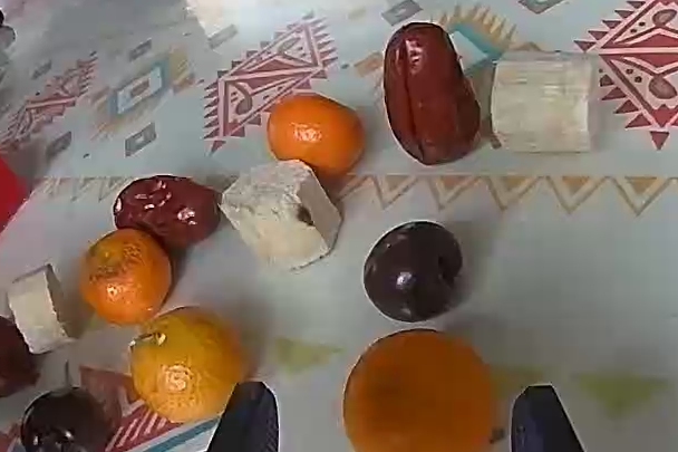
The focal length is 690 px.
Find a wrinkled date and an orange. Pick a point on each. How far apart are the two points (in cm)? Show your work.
Wrinkled date: pixel (434, 115), depth: about 21.9 cm
Orange: pixel (415, 392), depth: about 14.3 cm
Difference across the image: about 7.1 cm
Depth difference = 21.9 - 14.3 = 7.6 cm
Total distance = sqrt(difference across the image^2 + depth difference^2) = sqrt(7.1^2 + 7.6^2) = 10.4 cm
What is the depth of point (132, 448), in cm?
19.4
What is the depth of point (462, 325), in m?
0.190
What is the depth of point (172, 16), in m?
0.435
